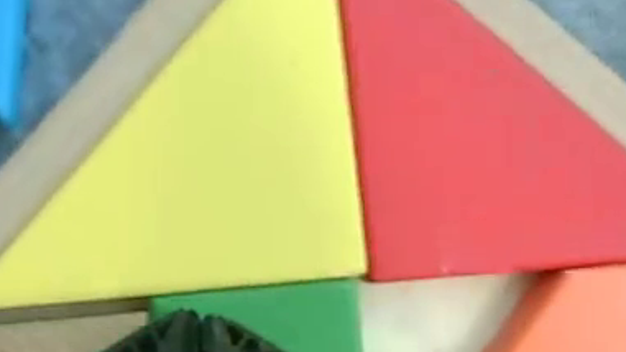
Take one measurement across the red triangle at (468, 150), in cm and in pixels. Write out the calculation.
Physical size ≈ 4.6 cm
Endpoints: (370, 266), (536, 71)
Size in pixels = √((536 − 370)² + (266 − 71)²) = 256 px
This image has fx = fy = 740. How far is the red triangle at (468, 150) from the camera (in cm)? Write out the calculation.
Depth = focal length × physical size / size in pixels = 740 × 4.6 / 256 = 13.3 cm
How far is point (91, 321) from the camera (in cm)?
12.2
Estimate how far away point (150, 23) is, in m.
0.127
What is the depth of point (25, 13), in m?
0.130
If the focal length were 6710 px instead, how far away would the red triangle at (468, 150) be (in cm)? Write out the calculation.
Depth = focal length × physical size / size in pixels = 6710 × 4.6 / 256 = 120.6 cm
